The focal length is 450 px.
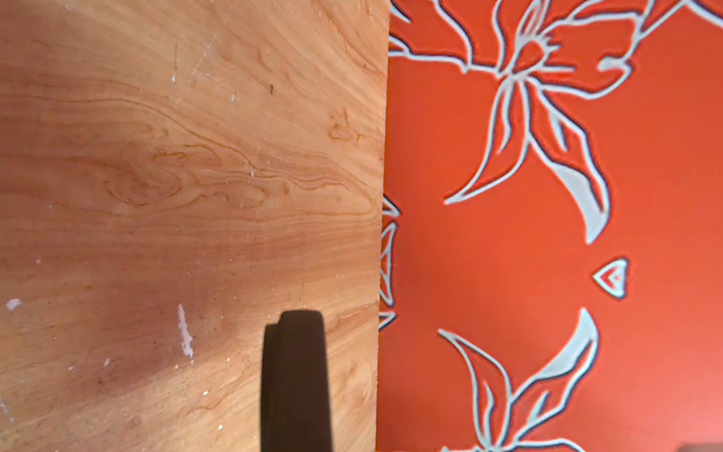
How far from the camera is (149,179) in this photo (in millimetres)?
191

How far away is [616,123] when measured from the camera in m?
0.581

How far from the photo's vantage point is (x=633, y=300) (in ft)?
1.881

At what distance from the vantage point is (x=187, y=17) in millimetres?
218

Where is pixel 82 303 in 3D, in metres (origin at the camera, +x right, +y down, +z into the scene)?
(-0.108, 0.027, 0.155)

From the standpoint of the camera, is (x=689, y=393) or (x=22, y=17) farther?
(x=689, y=393)

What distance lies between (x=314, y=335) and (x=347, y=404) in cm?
41.0

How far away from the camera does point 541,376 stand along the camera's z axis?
59.9cm

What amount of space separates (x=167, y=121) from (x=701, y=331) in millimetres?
591

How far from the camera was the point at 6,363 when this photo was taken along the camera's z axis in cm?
12.6

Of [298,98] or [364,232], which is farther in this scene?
[364,232]

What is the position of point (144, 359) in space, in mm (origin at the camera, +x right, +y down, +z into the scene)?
(-99, 57, 187)

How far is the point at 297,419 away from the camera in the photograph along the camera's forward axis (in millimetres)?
71

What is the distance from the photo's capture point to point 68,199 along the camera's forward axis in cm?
15.1

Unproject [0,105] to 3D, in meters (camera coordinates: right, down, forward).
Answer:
(-0.114, -0.036, 0.128)

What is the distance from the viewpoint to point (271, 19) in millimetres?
299

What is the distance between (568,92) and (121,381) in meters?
0.574

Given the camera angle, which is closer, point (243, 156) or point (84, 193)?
point (84, 193)

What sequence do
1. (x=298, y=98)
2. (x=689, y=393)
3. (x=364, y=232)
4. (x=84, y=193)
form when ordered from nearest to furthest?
(x=84, y=193) < (x=298, y=98) < (x=364, y=232) < (x=689, y=393)

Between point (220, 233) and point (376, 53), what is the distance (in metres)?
0.348

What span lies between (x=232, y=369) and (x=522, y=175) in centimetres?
46.1

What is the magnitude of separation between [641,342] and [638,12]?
33.9 centimetres

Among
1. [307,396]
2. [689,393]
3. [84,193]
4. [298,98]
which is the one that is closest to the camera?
[307,396]
